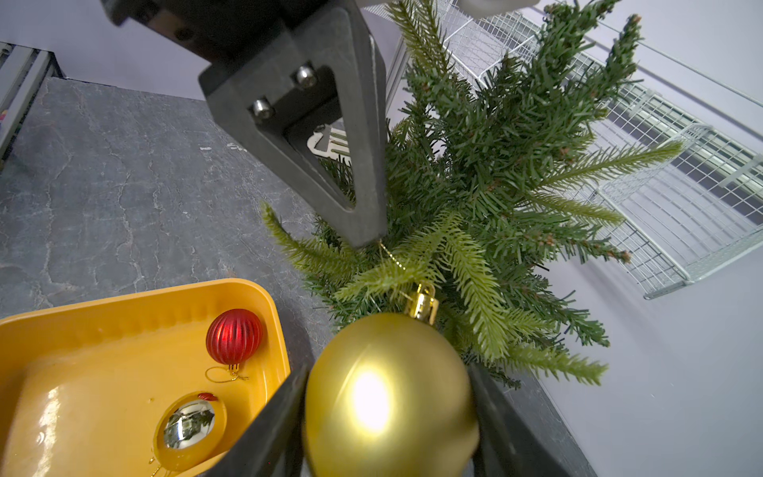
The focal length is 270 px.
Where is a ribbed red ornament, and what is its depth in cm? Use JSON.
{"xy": [234, 335], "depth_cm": 29.2}
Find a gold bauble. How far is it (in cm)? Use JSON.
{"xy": [390, 416], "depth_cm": 6.4}
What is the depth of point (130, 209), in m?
0.386
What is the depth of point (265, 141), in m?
0.095
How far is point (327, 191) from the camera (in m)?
0.100
